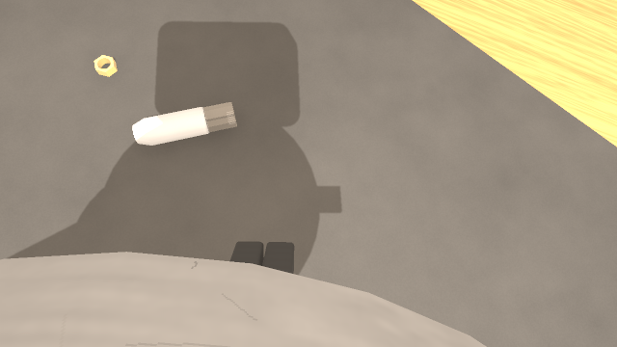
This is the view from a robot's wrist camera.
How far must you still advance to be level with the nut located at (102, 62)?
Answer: 13.4 cm.
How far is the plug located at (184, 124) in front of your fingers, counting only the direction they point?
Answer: 10.5 cm.
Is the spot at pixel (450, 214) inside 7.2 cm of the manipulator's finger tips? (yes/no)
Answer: No.
